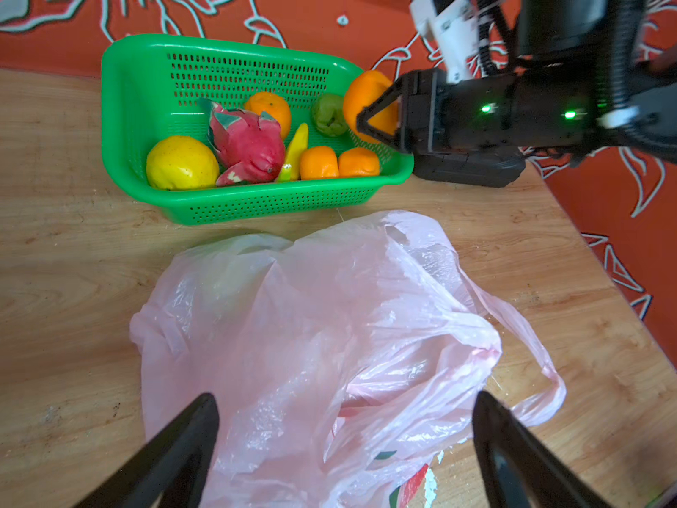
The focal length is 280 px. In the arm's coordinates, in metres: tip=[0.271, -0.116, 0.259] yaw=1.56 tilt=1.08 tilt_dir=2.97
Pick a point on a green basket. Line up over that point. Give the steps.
Green basket: at (119, 131)
Where the gripper would land: (271, 436)
Error right in the picture ~ -0.197 m
Error up in the picture ~ 0.247 m
Picture right, in the arm's axes = (cos(yaw), sin(yaw)) = (cos(1.56), sin(1.56)) = (0.011, 1.000)
Picture up, in the arm's axes = (-sin(yaw), cos(yaw)) = (-1.000, 0.011)
Move = error right * picture right + error up * picture up = -0.197 * (0.011, 1.000) + 0.247 * (-1.000, 0.011) = (-0.249, -0.194) m
New position = tip + move = (0.271, -0.116) + (-0.249, -0.194) = (0.022, -0.310) m
Length of the move = sqrt((-0.249)**2 + (-0.194)**2) = 0.316 m
Lined up to begin with (within 0.02 m)? 0.316 >= 0.02, so no
